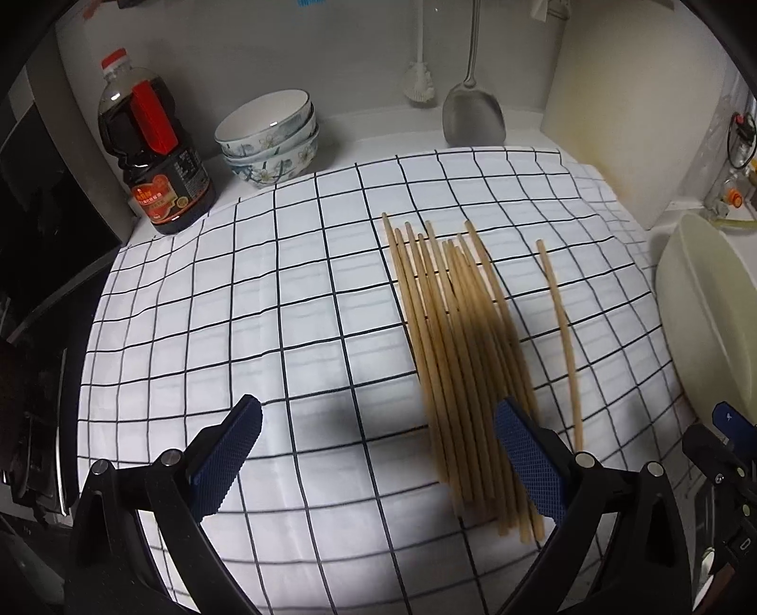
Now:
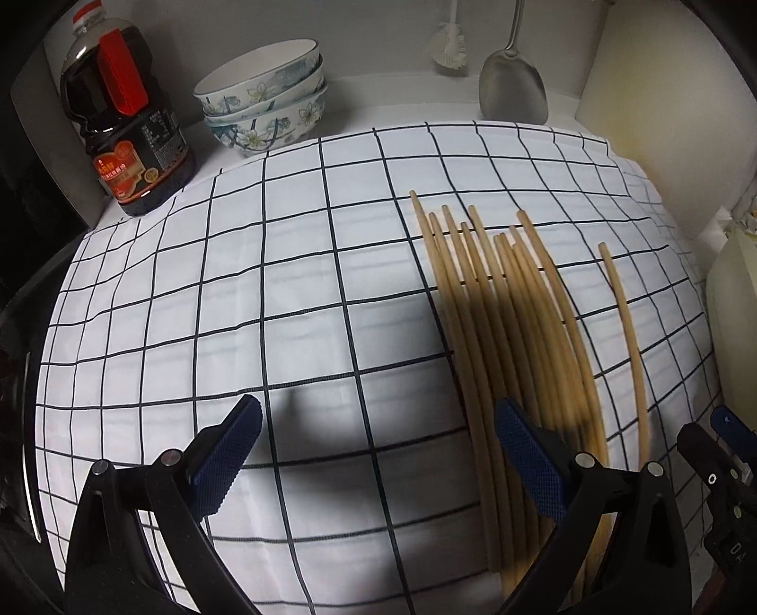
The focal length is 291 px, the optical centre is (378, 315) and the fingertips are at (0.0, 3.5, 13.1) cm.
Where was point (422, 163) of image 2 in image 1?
[392, 190]
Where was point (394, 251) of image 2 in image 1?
[369, 257]
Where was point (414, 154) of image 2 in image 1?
[386, 184]
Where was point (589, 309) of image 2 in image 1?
[520, 291]
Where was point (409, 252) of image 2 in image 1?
[379, 257]
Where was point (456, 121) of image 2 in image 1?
[421, 152]
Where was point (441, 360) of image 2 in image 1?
[400, 330]
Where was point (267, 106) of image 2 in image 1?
[274, 151]
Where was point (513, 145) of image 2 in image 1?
[468, 167]
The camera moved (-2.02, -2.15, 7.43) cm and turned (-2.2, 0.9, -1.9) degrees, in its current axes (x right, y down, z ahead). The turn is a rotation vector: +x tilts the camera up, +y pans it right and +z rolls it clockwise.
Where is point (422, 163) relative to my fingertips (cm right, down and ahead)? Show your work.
In image 1: (392, 190)
Lens distortion: too large to triangulate
Depth by eye ≈ 20.6 cm
Right of the camera ≈ 3.5 cm
Down from the camera ≈ -12.0 cm
Offset = (right, down, depth) − fingertips = (3.5, -12.0, 20.6) − (0.0, 3.5, 13.1) = (3.5, -15.5, 7.5) cm
Would the fingertips close on that exact spot? no
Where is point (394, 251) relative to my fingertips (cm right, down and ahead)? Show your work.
In image 1: (369, 257)
Lens distortion: small
With the camera's turn undone = (369, 257) rotated by (2.2, -0.9, 1.9) degrees = (366, 245)
Parallax in x = 366 − 394 = -28 px
Pixels from centre = 366 − 378 = -12 px
Depth = (focal length × move right − pixels from centre × move ahead) ÷ parallax = (291 × (-2.02) − (-12) × 7.43) ÷ (-28) = (-587.82 − (-89.16)) ÷ (-28) = -498.66 ÷ (-28) = 17.8 cm
Right of the camera = (x − centre x) × depth ÷ focal length = (394 − 378) × 17.8 ÷ 291 = 1.0 cm
Down from the camera = (y − centre y) × depth ÷ focal length = (251 − 315) × 17.8 ÷ 291 = -3.9 cm
Offset = (right, down, depth) − fingertips = (1.0, -3.9, 17.8) − (0.0, 3.5, 13.1) = (1.0, -7.4, 4.7) cm
Would the fingertips close on that exact spot? no
